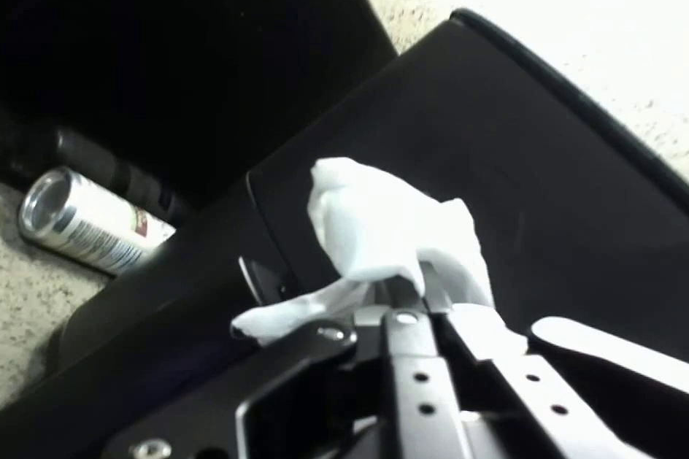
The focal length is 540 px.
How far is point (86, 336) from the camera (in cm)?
28.8
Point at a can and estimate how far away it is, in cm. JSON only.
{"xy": [77, 219], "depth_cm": 35.3}
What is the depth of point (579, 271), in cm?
18.7
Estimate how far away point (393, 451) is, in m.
0.08
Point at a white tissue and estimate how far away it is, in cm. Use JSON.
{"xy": [385, 228], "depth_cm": 15.0}
